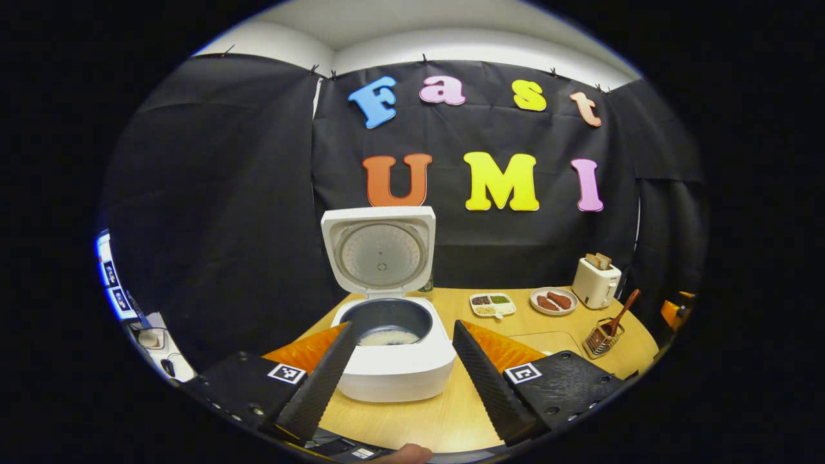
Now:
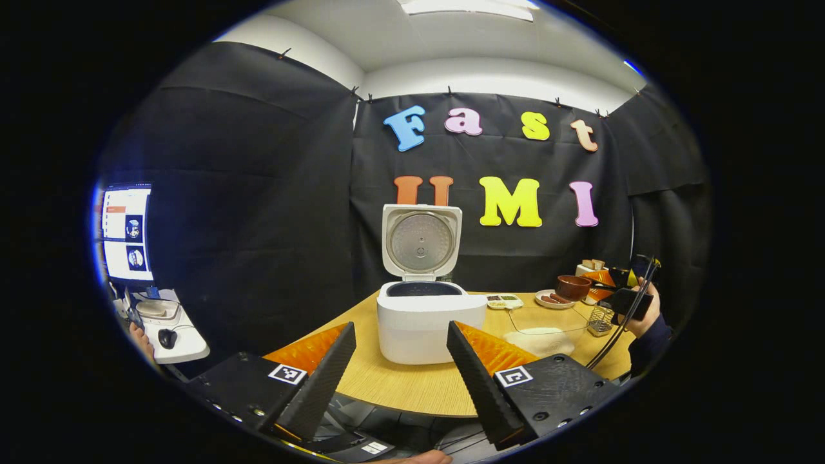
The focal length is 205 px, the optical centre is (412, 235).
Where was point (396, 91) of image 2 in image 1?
[364, 65]
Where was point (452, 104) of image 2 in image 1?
[428, 73]
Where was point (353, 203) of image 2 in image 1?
[318, 193]
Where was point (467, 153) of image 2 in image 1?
[448, 125]
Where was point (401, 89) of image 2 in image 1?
[370, 62]
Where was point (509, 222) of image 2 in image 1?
[500, 205]
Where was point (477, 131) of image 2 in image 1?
[460, 100]
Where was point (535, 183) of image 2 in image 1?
[531, 159]
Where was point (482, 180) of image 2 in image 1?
[467, 157]
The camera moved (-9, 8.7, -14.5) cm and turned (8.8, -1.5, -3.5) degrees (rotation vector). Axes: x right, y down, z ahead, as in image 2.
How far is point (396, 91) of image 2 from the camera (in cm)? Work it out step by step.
Match in image 1: (364, 65)
Lens distortion: too large to triangulate
Depth by eye ≈ 110.1 cm
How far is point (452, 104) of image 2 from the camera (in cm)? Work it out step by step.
Match in image 1: (428, 73)
Lens distortion: too large to triangulate
Depth by eye ≈ 103.1 cm
